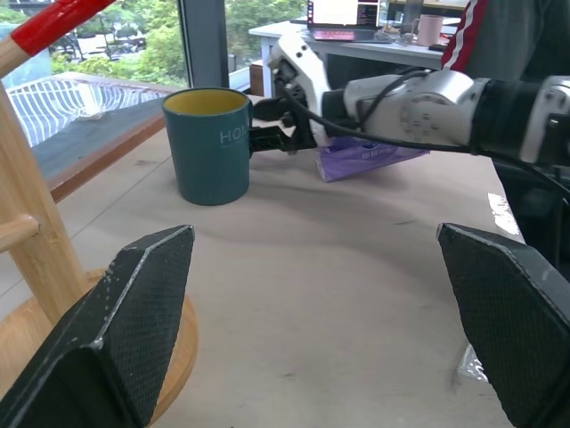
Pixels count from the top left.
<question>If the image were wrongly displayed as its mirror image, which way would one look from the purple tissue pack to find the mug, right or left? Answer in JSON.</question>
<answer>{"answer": "right"}</answer>
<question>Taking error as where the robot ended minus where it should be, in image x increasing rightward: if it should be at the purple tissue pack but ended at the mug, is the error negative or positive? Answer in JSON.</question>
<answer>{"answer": "negative"}</answer>
